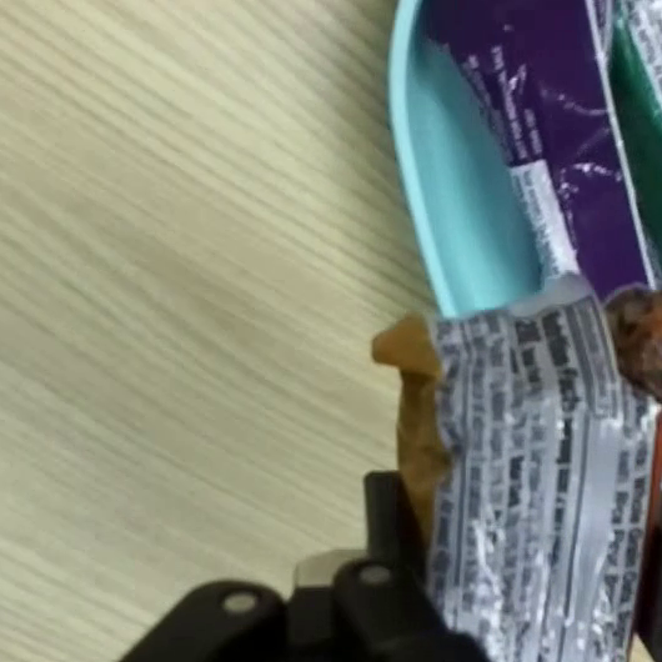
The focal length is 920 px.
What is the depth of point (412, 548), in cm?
13.9
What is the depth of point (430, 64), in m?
0.23
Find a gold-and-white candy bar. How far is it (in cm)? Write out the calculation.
Position in the image: (535, 515)
Edges: (404, 480), (649, 510)
Size in pixels = sqrt((649 - 404)^2 + (510 - 480)^2) = 247 px
Actual size: about 3.8 cm
Distance = focal length * actual size / size in pixels = 920 * 3.8 / 247 = 14.2 cm
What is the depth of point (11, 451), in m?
0.26
